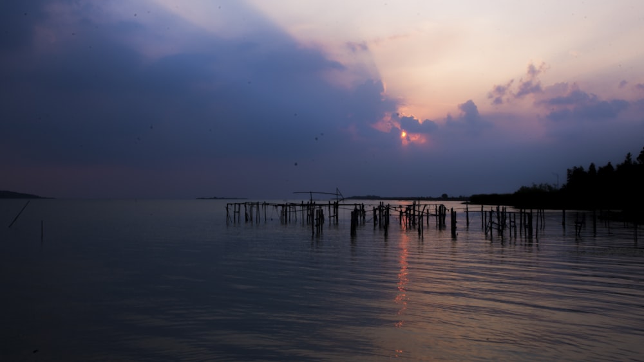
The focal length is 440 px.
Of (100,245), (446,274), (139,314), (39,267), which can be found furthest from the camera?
(100,245)

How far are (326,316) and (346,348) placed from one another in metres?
1.82

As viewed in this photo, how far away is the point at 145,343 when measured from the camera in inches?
300

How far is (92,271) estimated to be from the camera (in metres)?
15.5

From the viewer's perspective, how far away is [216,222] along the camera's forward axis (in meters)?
46.8

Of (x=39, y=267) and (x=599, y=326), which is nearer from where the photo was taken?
(x=599, y=326)

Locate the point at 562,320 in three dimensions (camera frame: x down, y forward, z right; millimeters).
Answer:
(2695, 8562, 4639)

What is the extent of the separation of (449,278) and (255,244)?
1308 cm

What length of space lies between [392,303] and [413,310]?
667 millimetres

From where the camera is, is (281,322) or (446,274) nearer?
(281,322)

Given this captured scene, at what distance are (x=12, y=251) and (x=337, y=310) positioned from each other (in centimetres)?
1934

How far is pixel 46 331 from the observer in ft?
27.7

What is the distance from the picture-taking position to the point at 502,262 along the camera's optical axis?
1641 cm

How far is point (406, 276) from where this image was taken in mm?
13391

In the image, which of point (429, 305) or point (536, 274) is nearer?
point (429, 305)

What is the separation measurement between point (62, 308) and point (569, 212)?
64.3m

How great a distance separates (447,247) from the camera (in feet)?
71.0

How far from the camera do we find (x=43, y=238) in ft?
93.4

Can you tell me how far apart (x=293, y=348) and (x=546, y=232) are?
27291mm

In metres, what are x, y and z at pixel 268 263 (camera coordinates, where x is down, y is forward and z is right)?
(3.10, 16.67, -2.00)

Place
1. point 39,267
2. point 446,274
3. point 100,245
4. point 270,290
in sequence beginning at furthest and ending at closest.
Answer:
point 100,245
point 39,267
point 446,274
point 270,290

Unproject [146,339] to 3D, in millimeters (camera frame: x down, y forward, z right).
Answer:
(2789, 7785, -3077)

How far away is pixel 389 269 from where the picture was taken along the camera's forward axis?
1479 cm
